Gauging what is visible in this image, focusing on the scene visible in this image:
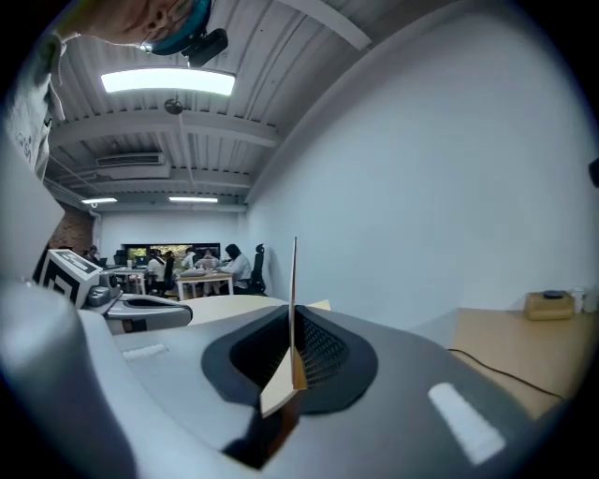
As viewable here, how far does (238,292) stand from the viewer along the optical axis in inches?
85.36

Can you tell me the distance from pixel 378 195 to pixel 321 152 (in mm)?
784

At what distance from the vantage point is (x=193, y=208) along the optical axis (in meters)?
3.642

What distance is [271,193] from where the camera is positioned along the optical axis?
7.884 feet

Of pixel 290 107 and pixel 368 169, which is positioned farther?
pixel 290 107

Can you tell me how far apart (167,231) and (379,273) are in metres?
5.199

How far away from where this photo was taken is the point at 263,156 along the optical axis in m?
2.478

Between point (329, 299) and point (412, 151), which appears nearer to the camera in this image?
point (412, 151)

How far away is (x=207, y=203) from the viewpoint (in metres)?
3.849

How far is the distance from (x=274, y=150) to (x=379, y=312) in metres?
2.422

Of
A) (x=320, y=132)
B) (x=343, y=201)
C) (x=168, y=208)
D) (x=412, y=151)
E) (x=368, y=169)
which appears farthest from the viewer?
(x=168, y=208)

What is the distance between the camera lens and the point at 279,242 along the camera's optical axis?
7.259 feet

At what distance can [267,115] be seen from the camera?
1616 mm

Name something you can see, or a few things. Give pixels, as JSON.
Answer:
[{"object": "card", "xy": [292, 323]}]

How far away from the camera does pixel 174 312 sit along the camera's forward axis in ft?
0.424

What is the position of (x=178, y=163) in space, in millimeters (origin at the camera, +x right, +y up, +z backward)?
(-2569, 1635, -2324)

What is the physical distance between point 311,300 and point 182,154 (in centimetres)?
345.8

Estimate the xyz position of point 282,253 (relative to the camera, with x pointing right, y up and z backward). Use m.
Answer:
(-0.224, -0.221, -2.135)
